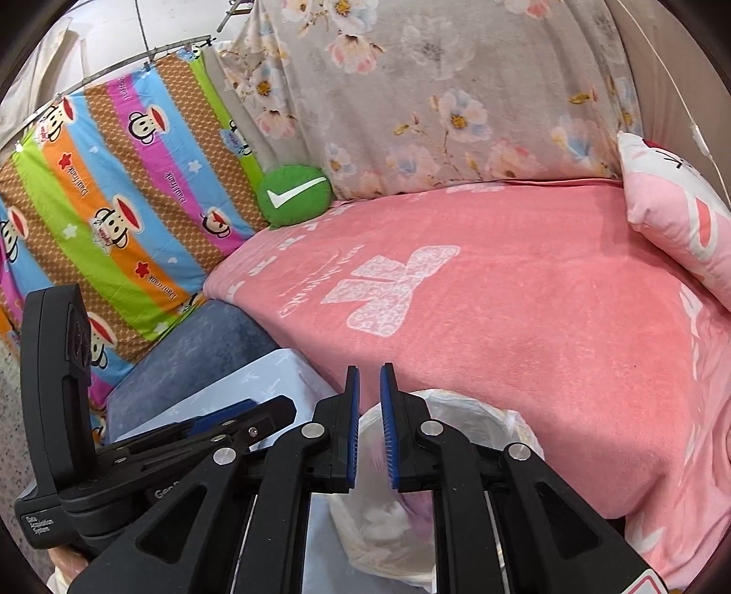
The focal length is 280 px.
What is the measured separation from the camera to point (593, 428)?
0.683 feet

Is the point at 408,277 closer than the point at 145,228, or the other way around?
the point at 408,277

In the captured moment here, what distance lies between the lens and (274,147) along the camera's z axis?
3.672 ft

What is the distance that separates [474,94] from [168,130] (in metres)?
1.144

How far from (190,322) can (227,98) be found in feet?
3.338

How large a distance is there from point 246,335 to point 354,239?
0.462 m

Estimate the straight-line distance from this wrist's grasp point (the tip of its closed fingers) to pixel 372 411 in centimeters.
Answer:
24.9

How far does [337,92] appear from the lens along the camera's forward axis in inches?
30.82

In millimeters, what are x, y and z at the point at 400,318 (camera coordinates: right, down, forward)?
(54, 18, 455)

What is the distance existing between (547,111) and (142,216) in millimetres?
1363

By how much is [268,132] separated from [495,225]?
1.068 meters

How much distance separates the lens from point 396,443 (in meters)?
0.076

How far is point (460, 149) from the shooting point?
735mm

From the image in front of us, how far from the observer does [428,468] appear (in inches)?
2.65

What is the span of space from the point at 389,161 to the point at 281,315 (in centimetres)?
68.5

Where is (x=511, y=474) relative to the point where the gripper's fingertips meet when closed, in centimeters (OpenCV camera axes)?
(3.7, 0.7, -7.1)

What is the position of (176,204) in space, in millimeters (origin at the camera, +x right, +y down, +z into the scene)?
(-763, -412, 886)

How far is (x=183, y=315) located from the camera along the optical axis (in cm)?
103.1

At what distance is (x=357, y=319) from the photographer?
493 mm

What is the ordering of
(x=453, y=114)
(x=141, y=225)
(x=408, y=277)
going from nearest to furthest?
(x=408, y=277)
(x=453, y=114)
(x=141, y=225)

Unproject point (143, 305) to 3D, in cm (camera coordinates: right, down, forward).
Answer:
(-87.9, -0.7, 85.8)

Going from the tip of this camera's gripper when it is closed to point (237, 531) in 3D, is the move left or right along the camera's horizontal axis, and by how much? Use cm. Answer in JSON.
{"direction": "left", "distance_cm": 3.5}

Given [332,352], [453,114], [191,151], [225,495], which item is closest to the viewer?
[225,495]

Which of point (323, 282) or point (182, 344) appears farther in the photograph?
point (182, 344)

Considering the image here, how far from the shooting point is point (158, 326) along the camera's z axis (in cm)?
93.0

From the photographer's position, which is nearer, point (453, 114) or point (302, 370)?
point (302, 370)

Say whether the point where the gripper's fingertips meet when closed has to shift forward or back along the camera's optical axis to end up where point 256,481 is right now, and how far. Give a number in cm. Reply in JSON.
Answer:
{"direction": "back", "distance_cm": 6.6}
